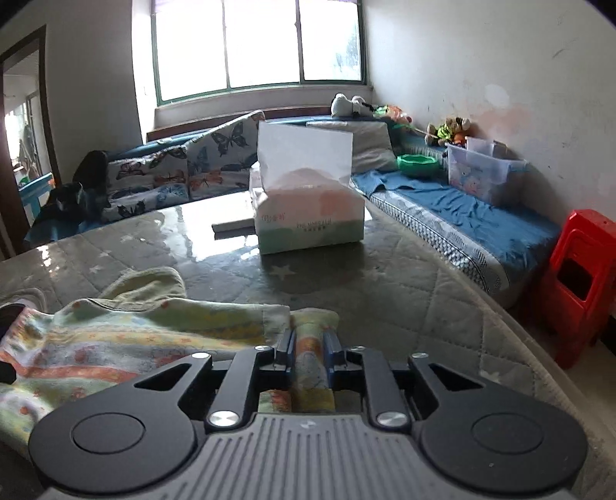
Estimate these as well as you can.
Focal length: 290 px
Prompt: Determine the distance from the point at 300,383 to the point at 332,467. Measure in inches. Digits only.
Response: 4.2

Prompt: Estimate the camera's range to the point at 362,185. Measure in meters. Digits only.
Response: 1.517

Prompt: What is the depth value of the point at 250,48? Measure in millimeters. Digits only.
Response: 2066

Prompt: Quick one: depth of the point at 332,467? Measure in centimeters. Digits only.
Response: 4.3

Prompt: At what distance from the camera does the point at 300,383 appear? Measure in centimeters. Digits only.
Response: 14.7

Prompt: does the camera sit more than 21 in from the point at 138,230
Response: Nope.

